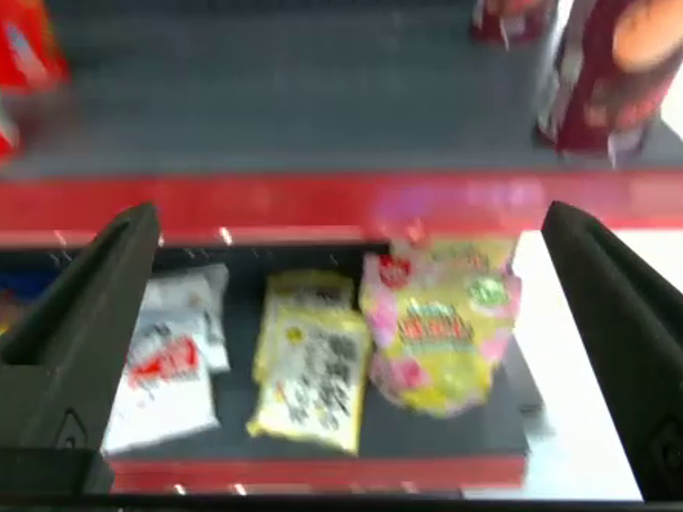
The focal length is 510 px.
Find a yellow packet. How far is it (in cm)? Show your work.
Position in the image: (313, 388)
Opposite edges: (268, 368), (364, 384)
Size in the image = √((364 − 268)² + (384 − 368)²) = 97 px
Physical size ≈ 12.8 cm
Depth = focal length × physical size ÷ size in the image = 510 × 12.8 ÷ 97 = 67.3 cm
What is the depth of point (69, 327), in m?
0.09
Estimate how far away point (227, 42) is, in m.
0.48
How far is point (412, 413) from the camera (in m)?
0.66
